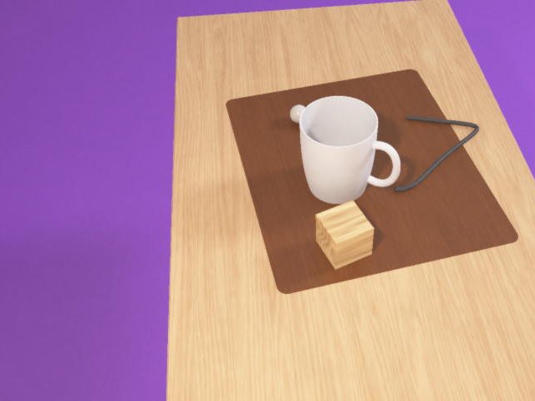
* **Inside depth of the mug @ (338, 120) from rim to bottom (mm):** 109
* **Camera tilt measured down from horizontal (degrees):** 47
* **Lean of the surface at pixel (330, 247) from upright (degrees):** 0
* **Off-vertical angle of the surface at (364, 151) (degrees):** 1
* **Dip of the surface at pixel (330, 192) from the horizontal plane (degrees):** 81
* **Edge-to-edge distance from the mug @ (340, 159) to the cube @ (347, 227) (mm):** 33
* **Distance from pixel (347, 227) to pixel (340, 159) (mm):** 86
